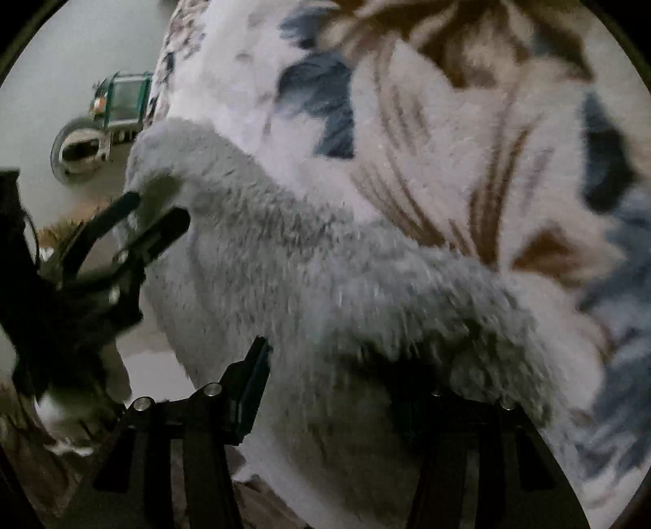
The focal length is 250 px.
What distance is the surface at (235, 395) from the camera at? 7.3 cm.
